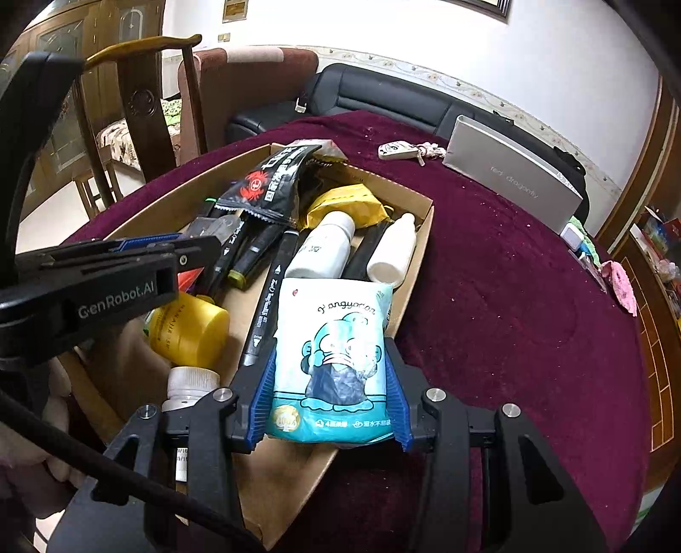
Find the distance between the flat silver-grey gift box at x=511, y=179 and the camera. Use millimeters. 360 mm
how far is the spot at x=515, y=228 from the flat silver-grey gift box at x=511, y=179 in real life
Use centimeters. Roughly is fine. 11 cm
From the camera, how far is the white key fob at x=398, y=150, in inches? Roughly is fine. 15 in
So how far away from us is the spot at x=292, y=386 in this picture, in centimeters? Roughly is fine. 9 cm
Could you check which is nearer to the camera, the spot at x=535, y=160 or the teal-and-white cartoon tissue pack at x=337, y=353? The teal-and-white cartoon tissue pack at x=337, y=353
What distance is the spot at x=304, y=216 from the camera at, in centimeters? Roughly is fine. 22 cm
